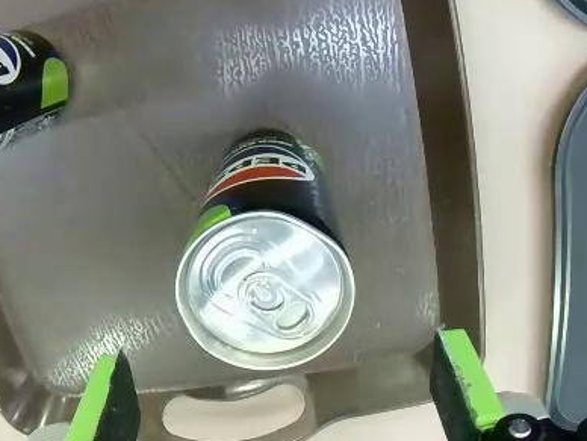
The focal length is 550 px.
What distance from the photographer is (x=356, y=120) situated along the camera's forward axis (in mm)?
258

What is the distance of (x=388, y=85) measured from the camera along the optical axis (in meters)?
0.252

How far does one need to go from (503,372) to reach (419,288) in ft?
0.291

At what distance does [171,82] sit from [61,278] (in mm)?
127

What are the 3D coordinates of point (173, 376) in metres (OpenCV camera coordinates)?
(-0.070, 0.092, 0.310)

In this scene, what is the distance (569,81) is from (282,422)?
246mm

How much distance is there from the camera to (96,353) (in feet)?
0.999

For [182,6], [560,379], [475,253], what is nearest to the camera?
[182,6]

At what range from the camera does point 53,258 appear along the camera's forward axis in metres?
0.282

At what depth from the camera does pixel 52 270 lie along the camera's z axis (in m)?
0.285

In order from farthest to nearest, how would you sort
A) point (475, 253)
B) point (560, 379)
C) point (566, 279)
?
point (560, 379)
point (566, 279)
point (475, 253)

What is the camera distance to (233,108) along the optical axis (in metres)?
0.254

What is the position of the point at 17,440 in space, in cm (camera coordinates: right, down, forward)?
(-19.5, 16.1, 33.9)

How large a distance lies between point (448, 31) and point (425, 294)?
5.46 inches

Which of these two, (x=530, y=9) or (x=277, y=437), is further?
(x=277, y=437)

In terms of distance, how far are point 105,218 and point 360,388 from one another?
0.169 meters

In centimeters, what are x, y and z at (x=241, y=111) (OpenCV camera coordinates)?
(-2.4, -5.1, 25.5)

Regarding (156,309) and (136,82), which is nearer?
(136,82)

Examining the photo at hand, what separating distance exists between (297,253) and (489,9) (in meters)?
0.171

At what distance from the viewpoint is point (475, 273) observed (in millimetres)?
268

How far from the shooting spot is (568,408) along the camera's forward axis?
0.330 metres

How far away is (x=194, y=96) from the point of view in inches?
9.91

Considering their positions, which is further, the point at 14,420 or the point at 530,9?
the point at 14,420
